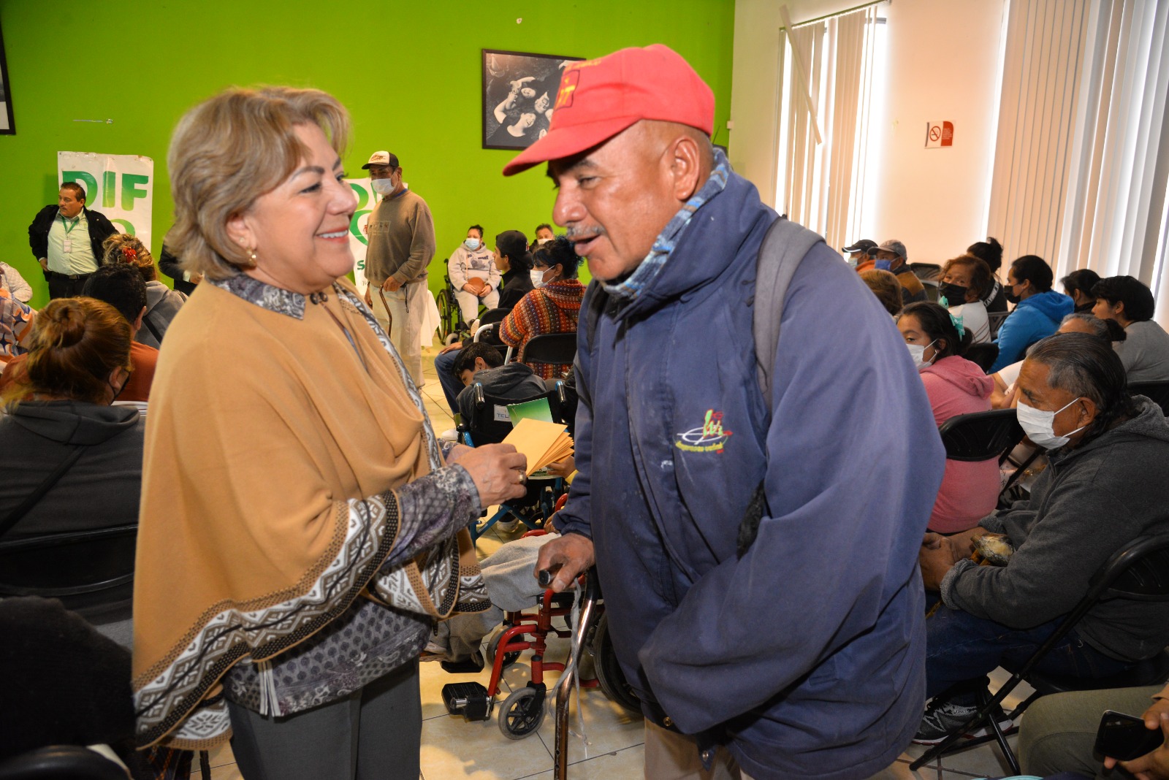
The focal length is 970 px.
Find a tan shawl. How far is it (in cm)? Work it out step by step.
Pixel: (270, 499)
Edges: (190, 748), (344, 282)
Size in pixels = √((344 − 190)² + (748 − 282)²) = 491 px
True size ≈ 67.1 cm
Depth = focal length × true size ÷ size in pixels = 970 × 67.1 ÷ 491 = 132.6 cm
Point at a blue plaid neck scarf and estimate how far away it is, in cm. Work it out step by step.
Pixel: (672, 234)
Edges: (622, 298), (728, 163)
Size in pixels = √((728 − 622)² + (298 − 163)²) = 172 px
True size ≈ 23.2 cm
Depth = focal length × true size ÷ size in pixels = 970 × 23.2 ÷ 172 = 130.8 cm
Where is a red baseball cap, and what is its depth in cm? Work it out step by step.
Pixel: (619, 101)
Edges: (504, 167), (695, 74)
Size in pixels = √((695 − 504)² + (167 − 74)²) = 212 px
True size ≈ 28.5 cm
Depth = focal length × true size ÷ size in pixels = 970 × 28.5 ÷ 212 = 130.4 cm
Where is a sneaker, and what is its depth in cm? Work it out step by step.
Pixel: (953, 721)
Edges: (918, 727), (1013, 721)
Size in pixels = √((1013 − 918)² + (727 − 721)²) = 95 px
True size ≈ 22.9 cm
Depth = focal length × true size ÷ size in pixels = 970 × 22.9 ÷ 95 = 233.8 cm
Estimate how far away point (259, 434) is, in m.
1.281
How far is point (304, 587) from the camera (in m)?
1.299
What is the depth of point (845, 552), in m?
1.170
